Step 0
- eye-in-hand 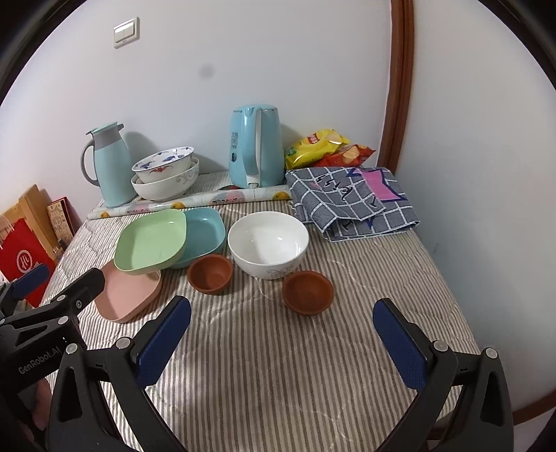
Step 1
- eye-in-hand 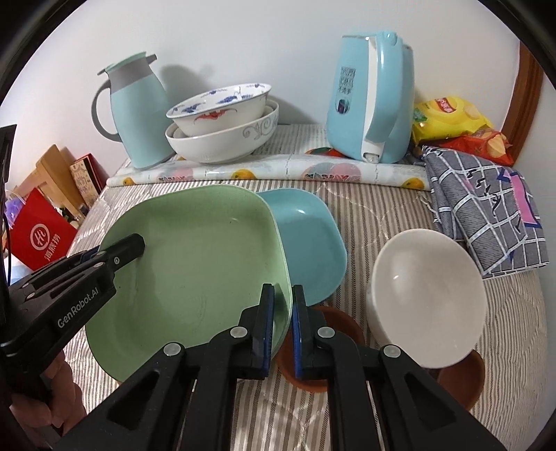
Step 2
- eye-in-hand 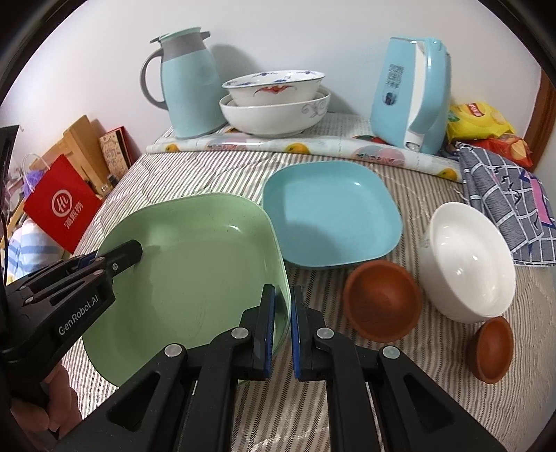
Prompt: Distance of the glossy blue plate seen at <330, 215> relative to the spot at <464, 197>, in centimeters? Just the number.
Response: 22.8

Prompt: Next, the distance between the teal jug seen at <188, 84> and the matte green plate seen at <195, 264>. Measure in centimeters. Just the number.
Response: 34.9

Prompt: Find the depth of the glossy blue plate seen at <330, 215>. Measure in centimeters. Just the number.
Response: 23.5

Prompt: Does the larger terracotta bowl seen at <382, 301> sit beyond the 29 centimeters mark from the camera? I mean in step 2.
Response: no

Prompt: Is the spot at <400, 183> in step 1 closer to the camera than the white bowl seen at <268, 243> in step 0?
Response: yes

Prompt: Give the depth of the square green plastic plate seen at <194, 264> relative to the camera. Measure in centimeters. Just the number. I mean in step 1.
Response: 17.0

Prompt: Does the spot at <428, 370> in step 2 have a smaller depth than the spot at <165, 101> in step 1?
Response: yes

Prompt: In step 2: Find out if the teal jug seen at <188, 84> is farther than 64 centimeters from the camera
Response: no

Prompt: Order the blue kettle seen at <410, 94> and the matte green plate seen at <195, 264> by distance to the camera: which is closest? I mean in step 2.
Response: matte green plate

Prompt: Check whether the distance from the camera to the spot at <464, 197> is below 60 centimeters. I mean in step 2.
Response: yes

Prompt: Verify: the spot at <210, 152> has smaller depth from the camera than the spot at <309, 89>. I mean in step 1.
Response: yes

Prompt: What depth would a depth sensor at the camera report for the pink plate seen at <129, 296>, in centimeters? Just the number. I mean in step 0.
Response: 28.7

